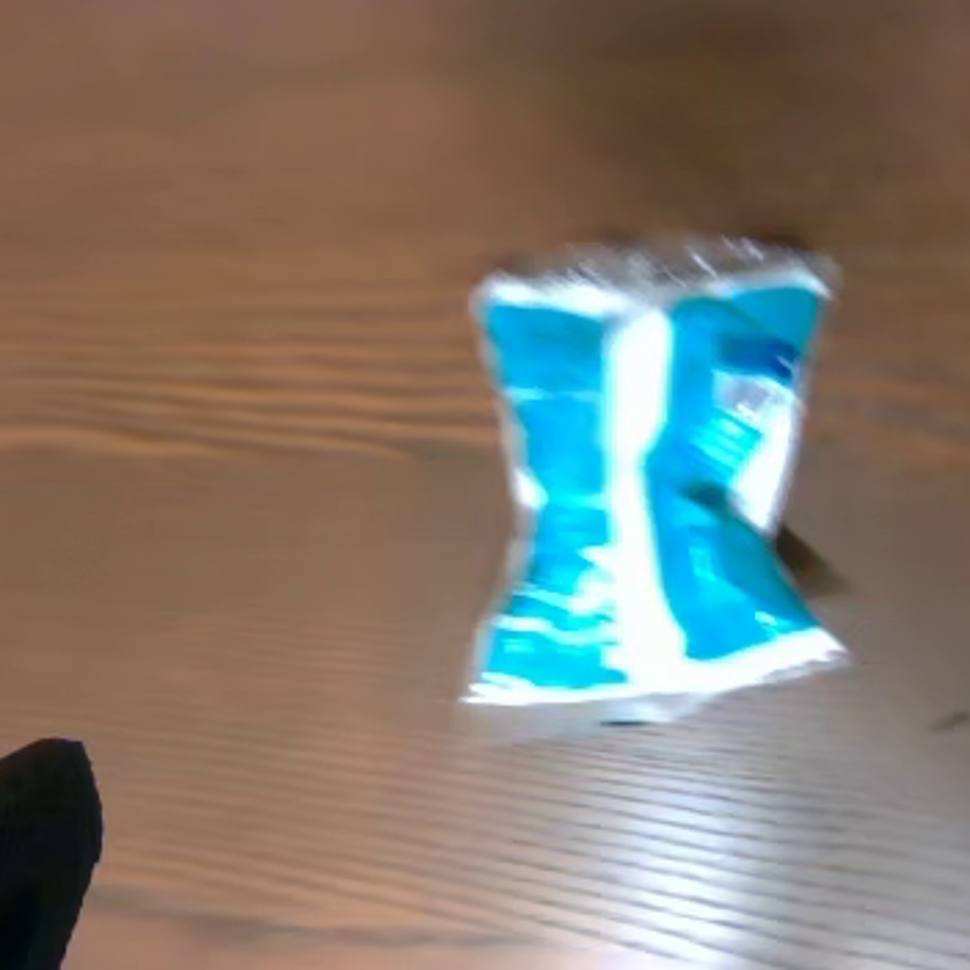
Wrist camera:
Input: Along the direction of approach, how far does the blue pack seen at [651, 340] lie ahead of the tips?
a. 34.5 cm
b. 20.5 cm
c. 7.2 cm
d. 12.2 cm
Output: b
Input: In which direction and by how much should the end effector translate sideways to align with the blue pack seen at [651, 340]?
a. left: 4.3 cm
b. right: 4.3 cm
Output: b
